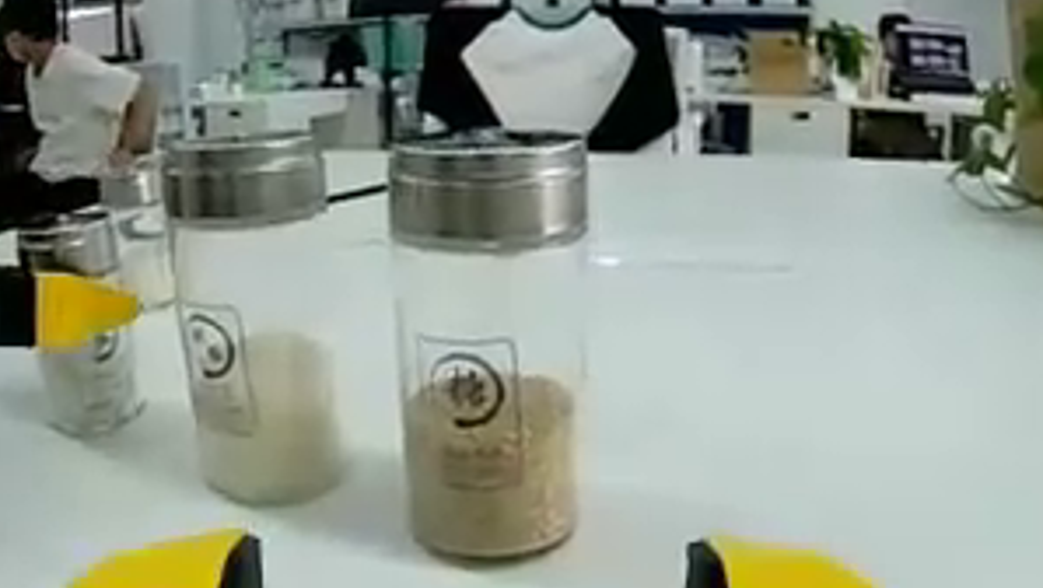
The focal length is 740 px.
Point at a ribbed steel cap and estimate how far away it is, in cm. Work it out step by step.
Pixel: (474, 187)
Endpoints: (390, 189), (586, 189)
Span in the image = 586 - 390 = 196 px
Actual span ≈ 5.0 cm
Distance = focal length × actual span / span in the image = 740 × 5.0 / 196 = 18.9 cm
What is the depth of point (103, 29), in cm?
536.4
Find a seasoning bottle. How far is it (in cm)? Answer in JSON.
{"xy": [85, 379], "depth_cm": 25.9}
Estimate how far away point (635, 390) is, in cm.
31.2
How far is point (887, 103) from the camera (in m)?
2.482
